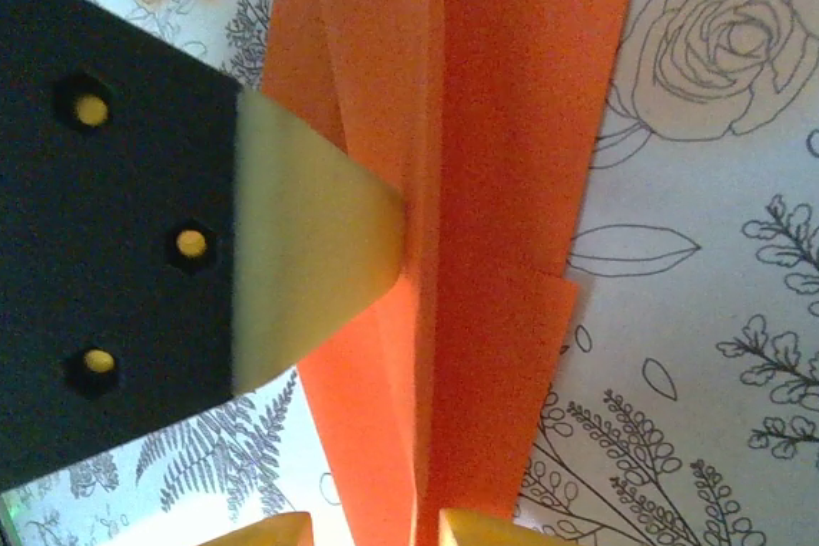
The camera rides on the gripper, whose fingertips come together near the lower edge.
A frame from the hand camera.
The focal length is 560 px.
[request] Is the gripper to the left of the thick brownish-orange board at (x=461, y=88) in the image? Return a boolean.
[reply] True
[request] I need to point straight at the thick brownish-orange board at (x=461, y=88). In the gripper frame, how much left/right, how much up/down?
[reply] 1.6cm right, then 6.8cm up
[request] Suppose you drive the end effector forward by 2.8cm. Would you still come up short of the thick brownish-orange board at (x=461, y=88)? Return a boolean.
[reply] True
